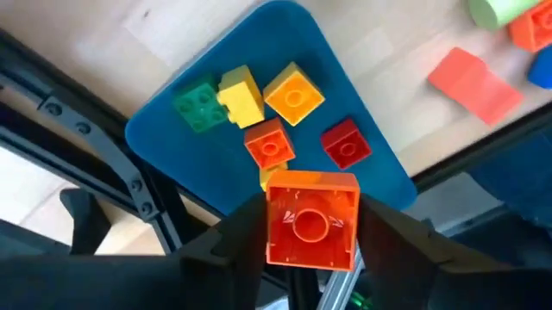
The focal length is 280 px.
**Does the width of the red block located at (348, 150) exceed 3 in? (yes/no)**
no

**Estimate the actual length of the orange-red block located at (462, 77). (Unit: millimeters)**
around 66 mm

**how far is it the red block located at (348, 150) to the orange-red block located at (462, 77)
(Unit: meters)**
About 0.097 m, straight-line.

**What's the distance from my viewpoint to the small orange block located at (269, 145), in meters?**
The depth is 0.226 m.

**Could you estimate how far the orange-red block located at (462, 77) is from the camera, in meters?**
0.198 m from the camera.

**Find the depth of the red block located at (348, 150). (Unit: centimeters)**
Around 23.7 cm.

